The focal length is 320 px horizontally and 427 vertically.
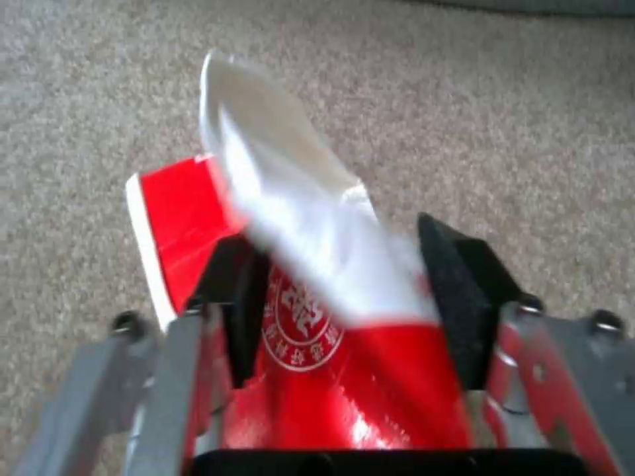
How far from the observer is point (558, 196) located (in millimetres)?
162

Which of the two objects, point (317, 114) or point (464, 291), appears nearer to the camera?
point (464, 291)

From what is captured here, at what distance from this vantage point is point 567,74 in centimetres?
19.6

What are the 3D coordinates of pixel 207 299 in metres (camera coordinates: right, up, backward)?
(-0.029, -0.012, -0.083)

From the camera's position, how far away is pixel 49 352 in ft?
0.402

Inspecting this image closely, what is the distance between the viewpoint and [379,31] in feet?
0.671

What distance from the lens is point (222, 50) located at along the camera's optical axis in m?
0.192

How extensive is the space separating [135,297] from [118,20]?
5.67 inches

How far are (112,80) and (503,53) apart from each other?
23.4cm

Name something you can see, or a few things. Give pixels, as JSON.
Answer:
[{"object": "carton", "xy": [318, 279]}]

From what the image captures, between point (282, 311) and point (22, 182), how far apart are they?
0.137 m

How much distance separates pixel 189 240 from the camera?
12.8 cm

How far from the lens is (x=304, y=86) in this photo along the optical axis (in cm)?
18.4

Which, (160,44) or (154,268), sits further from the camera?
(160,44)

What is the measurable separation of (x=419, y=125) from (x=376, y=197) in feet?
0.149

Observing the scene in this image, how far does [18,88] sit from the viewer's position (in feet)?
0.561

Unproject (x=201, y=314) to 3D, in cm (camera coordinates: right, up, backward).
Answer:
(-2.8, -1.4, -7.8)

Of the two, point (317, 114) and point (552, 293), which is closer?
point (552, 293)
